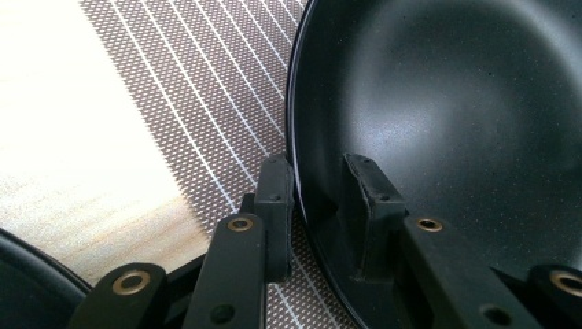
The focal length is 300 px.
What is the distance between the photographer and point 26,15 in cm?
11.6

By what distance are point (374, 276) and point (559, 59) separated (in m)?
0.179

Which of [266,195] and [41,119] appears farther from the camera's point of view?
[41,119]

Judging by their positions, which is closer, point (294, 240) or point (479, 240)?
point (294, 240)

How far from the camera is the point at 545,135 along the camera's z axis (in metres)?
0.167

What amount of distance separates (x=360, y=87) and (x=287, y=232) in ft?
0.305

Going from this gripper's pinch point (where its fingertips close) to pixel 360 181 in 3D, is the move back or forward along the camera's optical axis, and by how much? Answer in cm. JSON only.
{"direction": "back", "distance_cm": 2.8}

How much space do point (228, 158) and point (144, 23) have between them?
7.4 cm

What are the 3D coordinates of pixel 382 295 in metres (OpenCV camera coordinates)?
(0.031, 0.044, 0.100)

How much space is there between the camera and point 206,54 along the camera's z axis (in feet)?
0.462

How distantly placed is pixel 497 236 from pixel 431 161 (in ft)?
0.158

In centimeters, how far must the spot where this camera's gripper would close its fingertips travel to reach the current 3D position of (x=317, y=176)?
0.3

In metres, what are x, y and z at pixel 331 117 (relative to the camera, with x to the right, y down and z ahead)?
(0.018, -0.021, 0.130)

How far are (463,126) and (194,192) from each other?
5.58 inches

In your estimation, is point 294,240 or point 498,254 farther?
point 498,254

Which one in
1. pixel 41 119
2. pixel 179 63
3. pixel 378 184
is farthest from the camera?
pixel 179 63

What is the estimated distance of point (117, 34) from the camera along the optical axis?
127 mm

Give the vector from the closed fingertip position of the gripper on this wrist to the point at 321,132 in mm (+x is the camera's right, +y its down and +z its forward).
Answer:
(3, -21, 10)

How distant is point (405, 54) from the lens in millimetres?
157

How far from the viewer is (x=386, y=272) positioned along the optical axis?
79 millimetres

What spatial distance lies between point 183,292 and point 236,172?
64mm

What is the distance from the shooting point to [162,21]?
5.46 inches

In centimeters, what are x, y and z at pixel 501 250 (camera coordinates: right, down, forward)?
(10.1, 4.1, 14.2)

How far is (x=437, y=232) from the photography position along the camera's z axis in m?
0.067

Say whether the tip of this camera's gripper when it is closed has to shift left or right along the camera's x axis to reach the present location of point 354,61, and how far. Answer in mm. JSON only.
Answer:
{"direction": "right", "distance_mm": 21}

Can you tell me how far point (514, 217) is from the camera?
15.2 cm

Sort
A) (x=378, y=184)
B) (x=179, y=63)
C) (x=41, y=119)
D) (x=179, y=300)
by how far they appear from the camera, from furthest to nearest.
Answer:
(x=179, y=63)
(x=41, y=119)
(x=378, y=184)
(x=179, y=300)
